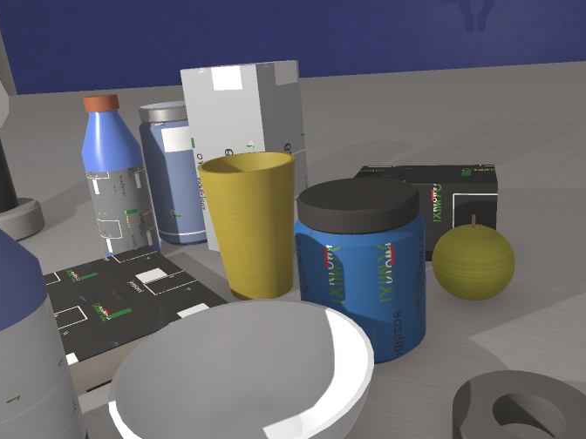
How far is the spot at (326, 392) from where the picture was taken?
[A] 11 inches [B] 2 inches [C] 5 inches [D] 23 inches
A
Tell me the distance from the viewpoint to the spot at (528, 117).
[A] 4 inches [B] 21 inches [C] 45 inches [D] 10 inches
C
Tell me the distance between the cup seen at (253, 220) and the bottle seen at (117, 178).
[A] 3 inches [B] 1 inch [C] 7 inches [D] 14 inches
C
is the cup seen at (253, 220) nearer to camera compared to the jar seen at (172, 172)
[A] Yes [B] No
A
